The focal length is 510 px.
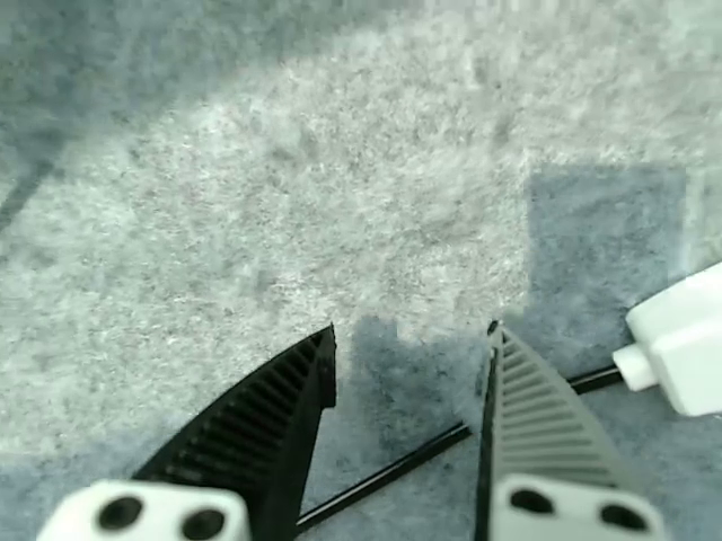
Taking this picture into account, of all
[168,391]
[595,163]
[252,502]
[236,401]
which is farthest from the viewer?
[168,391]

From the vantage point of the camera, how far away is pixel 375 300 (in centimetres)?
13.8

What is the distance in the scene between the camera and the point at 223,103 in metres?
0.119

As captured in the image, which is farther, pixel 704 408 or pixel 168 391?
pixel 168 391

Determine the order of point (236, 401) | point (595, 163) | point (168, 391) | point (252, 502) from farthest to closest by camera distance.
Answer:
1. point (168, 391)
2. point (595, 163)
3. point (236, 401)
4. point (252, 502)

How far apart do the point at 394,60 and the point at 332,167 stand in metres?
0.028

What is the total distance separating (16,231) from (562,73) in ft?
0.457

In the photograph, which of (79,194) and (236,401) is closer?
(236,401)

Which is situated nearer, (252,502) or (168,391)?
(252,502)

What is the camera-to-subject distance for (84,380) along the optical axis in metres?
0.149

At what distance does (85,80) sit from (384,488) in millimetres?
142

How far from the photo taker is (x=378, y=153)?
0.122 metres

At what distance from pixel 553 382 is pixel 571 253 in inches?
1.64

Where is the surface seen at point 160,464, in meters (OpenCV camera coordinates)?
(-0.033, 0.031, 0.083)

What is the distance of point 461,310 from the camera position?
0.138 metres

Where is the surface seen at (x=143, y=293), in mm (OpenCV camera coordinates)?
(-59, 6, 138)

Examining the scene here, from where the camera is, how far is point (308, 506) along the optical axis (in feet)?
0.547

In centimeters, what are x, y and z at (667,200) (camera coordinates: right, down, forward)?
(7.5, -1.7, 12.5)

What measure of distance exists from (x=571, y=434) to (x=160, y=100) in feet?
0.367

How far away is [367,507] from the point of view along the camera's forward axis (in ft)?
0.548

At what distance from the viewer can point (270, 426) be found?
0.315 feet

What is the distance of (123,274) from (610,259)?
0.418 feet

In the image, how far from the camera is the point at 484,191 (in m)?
0.125
